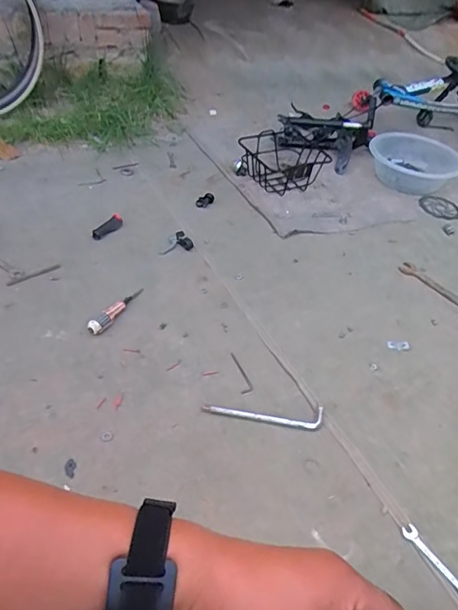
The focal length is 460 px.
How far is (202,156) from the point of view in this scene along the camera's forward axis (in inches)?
62.54

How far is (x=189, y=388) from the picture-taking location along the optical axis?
3.157 ft

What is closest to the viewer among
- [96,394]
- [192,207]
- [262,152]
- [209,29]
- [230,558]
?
[230,558]

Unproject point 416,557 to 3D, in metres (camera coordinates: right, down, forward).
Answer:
(0.314, 0.424, 0.768)

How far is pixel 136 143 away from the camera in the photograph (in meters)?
1.577

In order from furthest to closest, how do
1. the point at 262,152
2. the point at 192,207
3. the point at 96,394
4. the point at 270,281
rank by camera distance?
the point at 262,152 → the point at 192,207 → the point at 270,281 → the point at 96,394

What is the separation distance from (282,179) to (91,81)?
82.3cm

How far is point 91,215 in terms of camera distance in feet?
4.308

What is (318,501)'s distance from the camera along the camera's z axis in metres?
0.827

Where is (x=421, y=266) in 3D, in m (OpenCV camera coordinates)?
(0.551, -0.110, 1.327)

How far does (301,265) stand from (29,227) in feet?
2.476

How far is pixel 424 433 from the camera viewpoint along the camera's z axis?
3.097 ft

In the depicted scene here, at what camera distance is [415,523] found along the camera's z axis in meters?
0.808

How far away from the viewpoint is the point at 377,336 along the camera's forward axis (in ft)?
3.692

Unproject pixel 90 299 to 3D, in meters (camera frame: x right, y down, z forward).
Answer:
(-0.330, -0.012, 1.099)

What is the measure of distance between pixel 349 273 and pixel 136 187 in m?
0.698

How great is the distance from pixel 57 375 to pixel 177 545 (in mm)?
764

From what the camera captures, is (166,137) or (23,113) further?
(23,113)

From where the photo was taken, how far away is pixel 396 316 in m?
1.181

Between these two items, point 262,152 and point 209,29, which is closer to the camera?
point 262,152

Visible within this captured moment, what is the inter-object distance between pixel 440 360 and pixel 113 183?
105.9 centimetres

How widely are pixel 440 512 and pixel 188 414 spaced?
0.498 metres

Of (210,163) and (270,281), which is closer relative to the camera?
(270,281)
